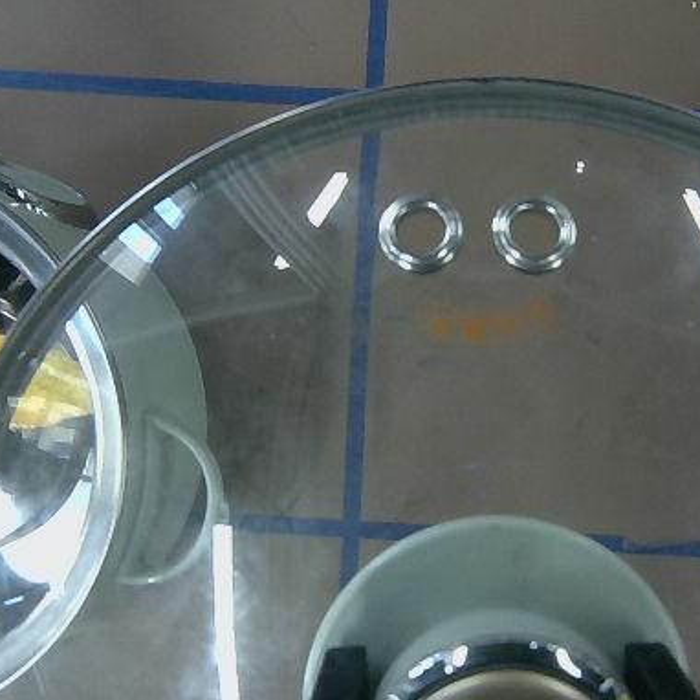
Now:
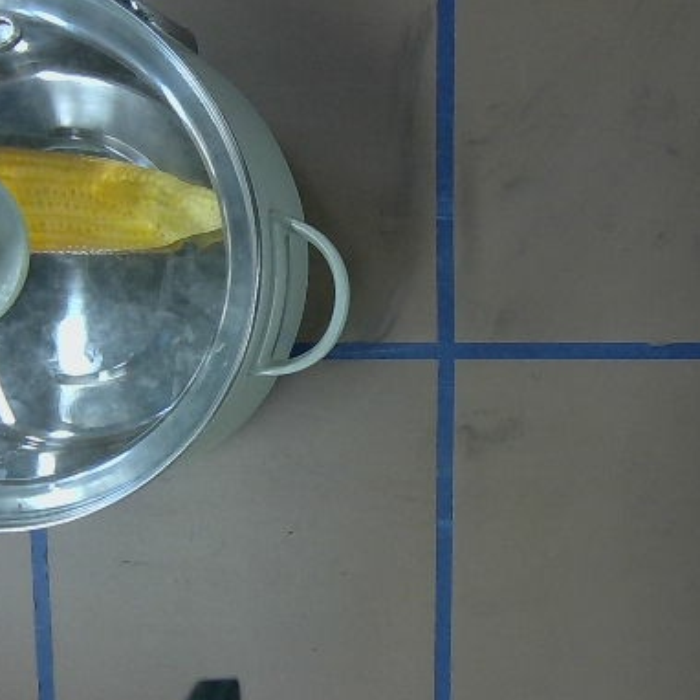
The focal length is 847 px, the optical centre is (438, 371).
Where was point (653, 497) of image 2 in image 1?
hidden
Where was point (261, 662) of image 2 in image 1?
out of view
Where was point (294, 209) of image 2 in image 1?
[184, 396]
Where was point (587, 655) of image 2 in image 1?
out of view
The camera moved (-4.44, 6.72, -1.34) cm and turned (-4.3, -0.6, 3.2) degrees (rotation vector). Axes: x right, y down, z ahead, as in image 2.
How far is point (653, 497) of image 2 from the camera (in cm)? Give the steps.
Same point in image 1: hidden, so can't triangulate
Estimated depth ≈ 50.4 cm
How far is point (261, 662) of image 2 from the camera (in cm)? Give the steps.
Same point in image 1: out of view, so can't triangulate
Estimated depth ≈ 51.8 cm
